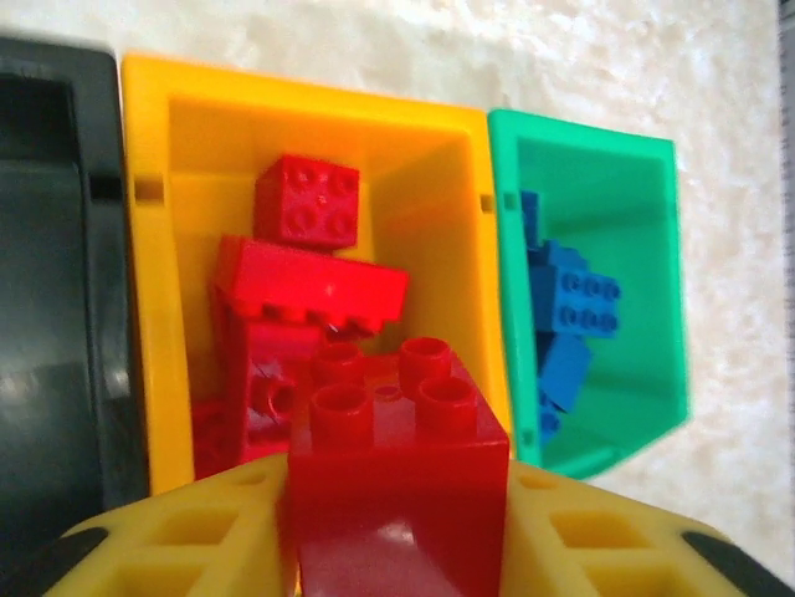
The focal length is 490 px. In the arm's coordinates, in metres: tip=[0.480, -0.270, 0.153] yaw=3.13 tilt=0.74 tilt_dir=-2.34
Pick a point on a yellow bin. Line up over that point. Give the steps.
Yellow bin: pixel (143, 312)
Spot straight below the gripper: (393, 481)
Error right in the image ≈ -0.039 m
Error up in the image ≈ 0.033 m
Image right, in the arm's axes = (cos(yaw), sin(yaw)) = (cos(3.13), sin(3.13)) = (-1.000, 0.012)
Image up, in the arm's axes = (-sin(yaw), cos(yaw)) = (-0.012, -1.000)
Move = error right × image right + error up × image up = -0.039 × (-1.000, 0.012) + 0.033 × (-0.012, -1.000) = (0.039, -0.033) m
Goal = tip + move = (0.480, -0.270) + (0.039, -0.033) = (0.519, -0.303) m
Length of the move = √(0.039² + (-0.033)²) = 0.051 m
Lined up before the move (within 0.02 m)? 0.051 ≥ 0.02, so no
